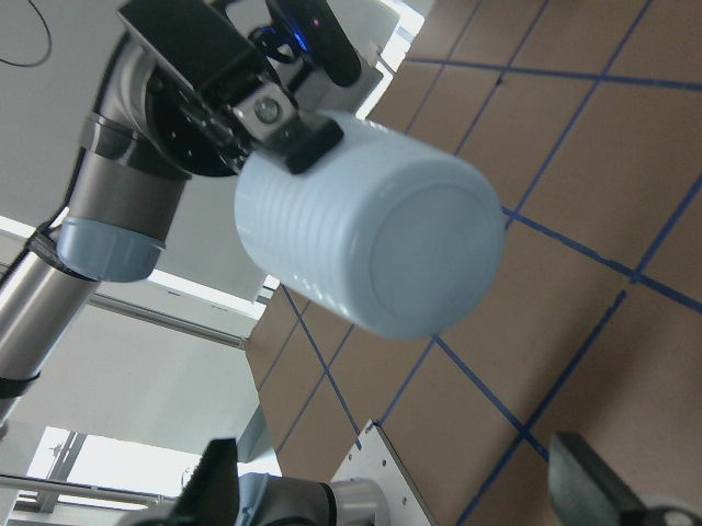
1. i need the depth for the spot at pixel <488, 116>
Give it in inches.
About 37.8in.
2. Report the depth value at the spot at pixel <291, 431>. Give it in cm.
Around 115.9cm.
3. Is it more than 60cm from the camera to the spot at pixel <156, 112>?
No.
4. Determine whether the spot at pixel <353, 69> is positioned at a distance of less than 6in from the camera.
No.
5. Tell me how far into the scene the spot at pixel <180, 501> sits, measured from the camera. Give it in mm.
Around 111mm.
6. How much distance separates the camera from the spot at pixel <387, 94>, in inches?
The spot at pixel <387, 94> sits about 54.3in away.
